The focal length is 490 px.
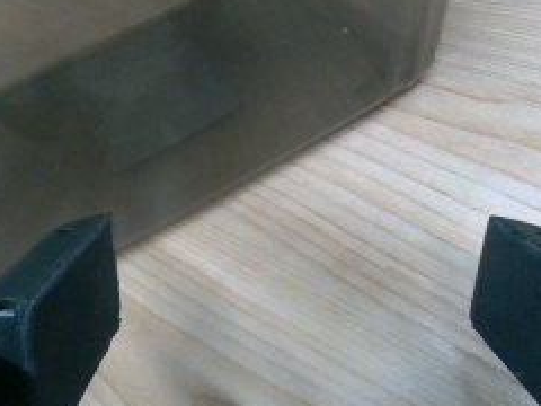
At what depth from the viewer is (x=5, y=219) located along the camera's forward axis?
118mm

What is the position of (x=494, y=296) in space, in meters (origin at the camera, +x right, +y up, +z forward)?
(0.041, -0.017, 0.091)

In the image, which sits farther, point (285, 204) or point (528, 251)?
point (285, 204)

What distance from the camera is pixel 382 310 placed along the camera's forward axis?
0.400 ft

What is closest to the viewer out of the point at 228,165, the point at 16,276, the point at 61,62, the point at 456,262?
the point at 16,276

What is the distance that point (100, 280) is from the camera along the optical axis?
0.275 ft

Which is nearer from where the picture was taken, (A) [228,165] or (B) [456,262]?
(B) [456,262]

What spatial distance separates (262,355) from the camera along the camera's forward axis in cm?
11.9

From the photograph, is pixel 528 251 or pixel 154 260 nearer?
pixel 528 251

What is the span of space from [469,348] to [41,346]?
0.092 m

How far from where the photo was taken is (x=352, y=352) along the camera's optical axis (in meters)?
0.116

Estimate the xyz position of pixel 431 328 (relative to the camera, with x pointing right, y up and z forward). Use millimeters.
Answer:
(38, -30, 117)

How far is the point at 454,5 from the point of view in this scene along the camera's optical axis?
0.656 ft

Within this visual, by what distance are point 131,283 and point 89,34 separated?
0.228ft

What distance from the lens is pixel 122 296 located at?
0.137 m

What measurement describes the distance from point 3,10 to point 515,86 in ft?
0.489

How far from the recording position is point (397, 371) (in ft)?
0.367

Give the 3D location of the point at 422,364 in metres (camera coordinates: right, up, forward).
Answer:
(0.035, -0.037, 0.112)

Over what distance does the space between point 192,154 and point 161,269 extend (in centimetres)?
3.5

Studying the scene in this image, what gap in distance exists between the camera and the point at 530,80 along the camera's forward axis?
0.165 m

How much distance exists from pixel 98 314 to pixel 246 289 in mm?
54

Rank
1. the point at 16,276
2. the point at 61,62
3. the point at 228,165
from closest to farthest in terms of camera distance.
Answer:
1. the point at 16,276
2. the point at 61,62
3. the point at 228,165

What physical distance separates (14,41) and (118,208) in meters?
0.054
